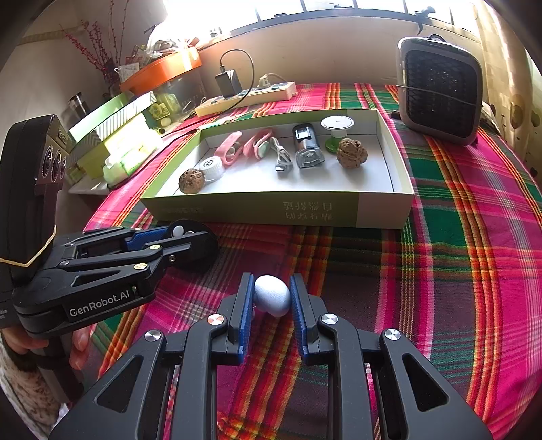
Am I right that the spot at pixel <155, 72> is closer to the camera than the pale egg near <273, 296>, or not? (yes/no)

no

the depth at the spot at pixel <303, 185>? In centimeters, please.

The spot at pixel <303, 185> sits about 18.4 centimeters away.

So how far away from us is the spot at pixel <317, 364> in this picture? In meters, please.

0.066 meters.

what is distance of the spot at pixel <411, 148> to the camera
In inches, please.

The spot at pixel <411, 148> sits about 7.3 inches away.

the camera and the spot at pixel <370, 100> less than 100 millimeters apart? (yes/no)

no

